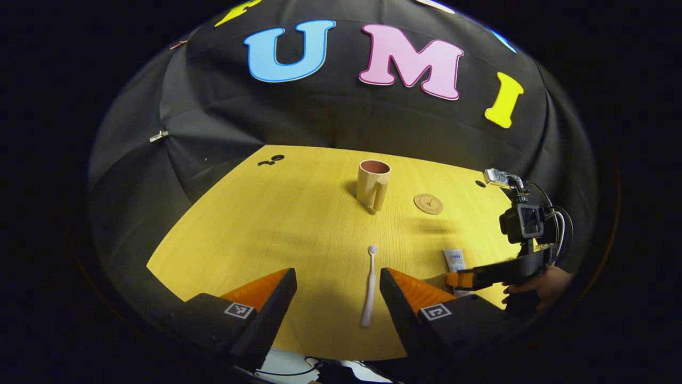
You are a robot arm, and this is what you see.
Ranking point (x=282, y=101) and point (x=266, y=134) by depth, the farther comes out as point (x=266, y=134).
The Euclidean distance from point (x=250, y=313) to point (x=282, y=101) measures 663 mm.
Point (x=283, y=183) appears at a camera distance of 466 mm.
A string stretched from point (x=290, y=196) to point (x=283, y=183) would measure 69 mm.
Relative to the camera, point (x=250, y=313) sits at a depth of 63 mm.
